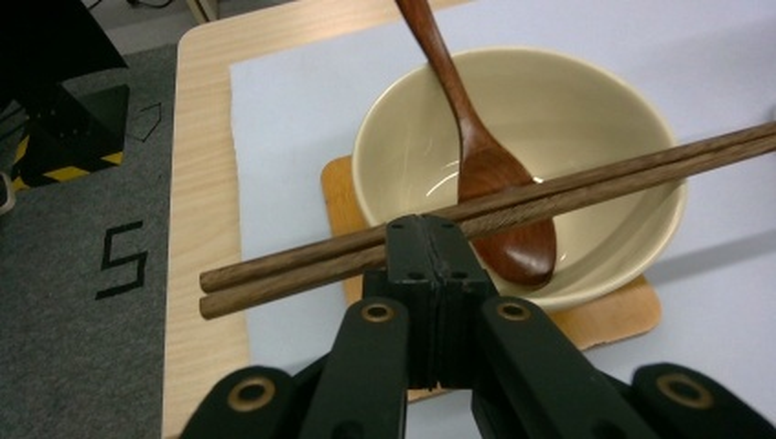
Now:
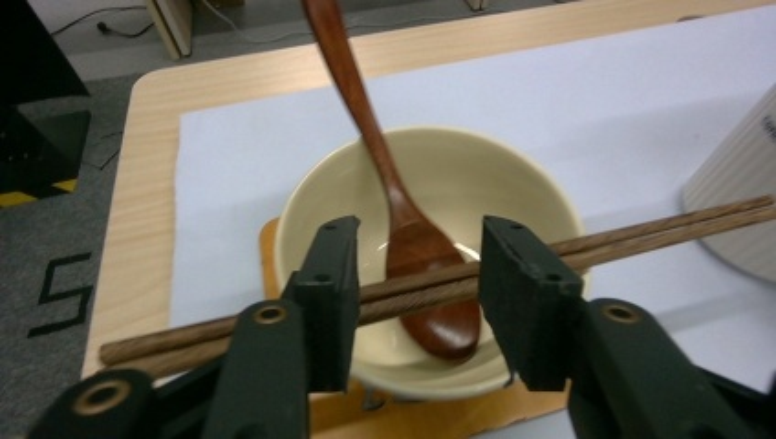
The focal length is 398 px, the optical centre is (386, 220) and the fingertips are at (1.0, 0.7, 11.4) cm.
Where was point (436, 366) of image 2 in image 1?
[516, 292]
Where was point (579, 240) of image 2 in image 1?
[675, 150]
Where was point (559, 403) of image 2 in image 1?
[637, 327]
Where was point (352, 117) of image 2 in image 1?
[418, 42]
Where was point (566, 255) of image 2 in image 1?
[661, 165]
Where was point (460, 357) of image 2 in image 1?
[537, 283]
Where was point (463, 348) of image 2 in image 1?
[540, 274]
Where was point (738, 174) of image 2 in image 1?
out of view
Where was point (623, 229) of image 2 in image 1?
[725, 136]
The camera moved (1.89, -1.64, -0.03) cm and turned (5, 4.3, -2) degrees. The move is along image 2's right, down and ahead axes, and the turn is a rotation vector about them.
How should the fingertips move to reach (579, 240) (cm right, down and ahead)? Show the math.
In image 1: (675, 150)
Lens distortion: small
With the camera's turn undone = (675, 150) rotated by (-5, -4.3, 2) degrees = (631, 197)
Parallax in x = 631 - 579 = 52 px
Pixels from centre = 631 - 386 = 245 px
Depth = (focal length * move right - pixels from centre * move ahead) / parallax = (398 * 1.89 - 245 * (-0.03)) / 52 = (752.22 - (-7.35)) / 52 = 759.57 / 52 = 14.6 cm
Right of the camera = (x - centre x) * depth / focal length = (579 - 386) * 14.6 / 398 = 7.1 cm
Down from the camera = (y - centre y) * depth / focal length = (240 - 220) * 14.6 / 398 = 0.7 cm
From the fingertips = (right, down, depth) - fingertips = (7.1, 0.7, 14.6) - (1.0, 0.7, 11.4) = (6.1, 0.0, 3.2) cm
Would closing now pinch that exact spot? no
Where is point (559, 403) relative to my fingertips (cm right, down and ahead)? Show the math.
In image 1: (637, 327)
Lens distortion: small
With the camera's turn undone = (637, 327) rotated by (-5, -4.3, 2) degrees = (599, 368)
Parallax in x = 599 - 559 = 40 px
Pixels from centre = 599 - 386 = 213 px
Depth = (focal length * move right - pixels from centre * move ahead) / parallax = (398 * 1.89 - 213 * (-0.03)) / 40 = (752.22 - (-6.39)) / 40 = 758.61 / 40 = 19.0 cm
Right of the camera = (x - centre x) * depth / focal length = (559 - 386) * 19.0 / 398 = 8.3 cm
Down from the camera = (y - centre y) * depth / focal length = (403 - 220) * 19.0 / 398 = 8.7 cm
From the fingertips = (right, down, depth) - fingertips = (8.3, 8.7, 19.0) - (1.0, 0.7, 11.4) = (7.3, 8.0, 7.6) cm
Would closing now pinch that exact spot? no
